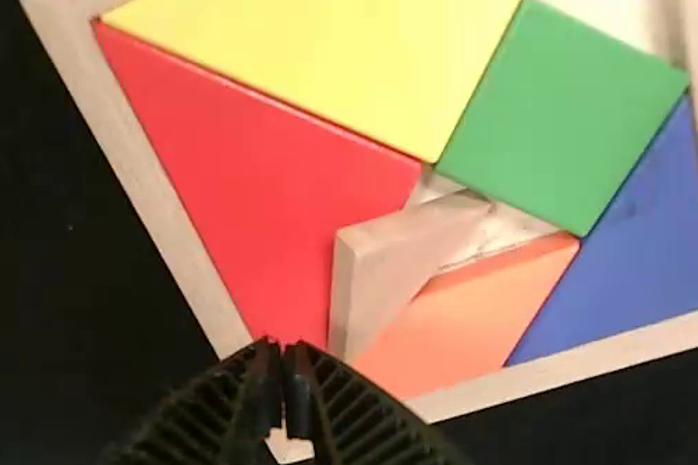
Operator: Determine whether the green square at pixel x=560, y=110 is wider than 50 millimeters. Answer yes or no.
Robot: no
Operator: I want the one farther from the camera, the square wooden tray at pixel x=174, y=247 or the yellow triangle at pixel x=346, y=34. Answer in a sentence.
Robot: Of the pair the square wooden tray at pixel x=174, y=247 and the yellow triangle at pixel x=346, y=34, the one farther out is the square wooden tray.
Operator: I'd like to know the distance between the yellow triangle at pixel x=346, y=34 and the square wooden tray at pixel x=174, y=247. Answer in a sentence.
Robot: From the yellow triangle at pixel x=346, y=34 to the square wooden tray at pixel x=174, y=247 it is 57 millimeters.
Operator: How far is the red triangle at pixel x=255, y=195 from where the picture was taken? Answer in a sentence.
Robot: The red triangle at pixel x=255, y=195 lies at roughly 130 millimeters from the camera.
